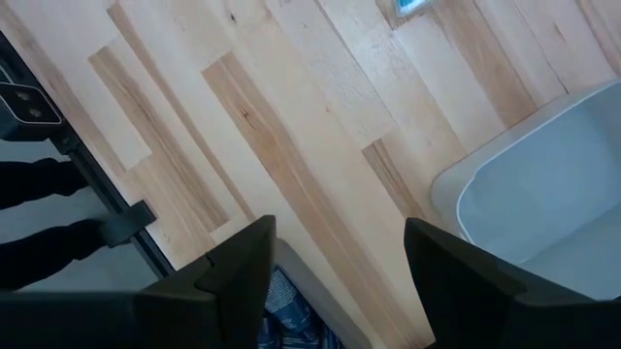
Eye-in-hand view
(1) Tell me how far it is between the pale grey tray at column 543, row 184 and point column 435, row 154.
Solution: Approx. 11.3 cm
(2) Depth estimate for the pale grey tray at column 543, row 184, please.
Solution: Approx. 30.9 cm
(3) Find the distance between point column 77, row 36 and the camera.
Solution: Approx. 30.8 cm
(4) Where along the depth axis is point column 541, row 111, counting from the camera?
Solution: Approx. 28.6 cm
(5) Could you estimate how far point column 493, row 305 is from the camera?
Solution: Approx. 6.1 cm
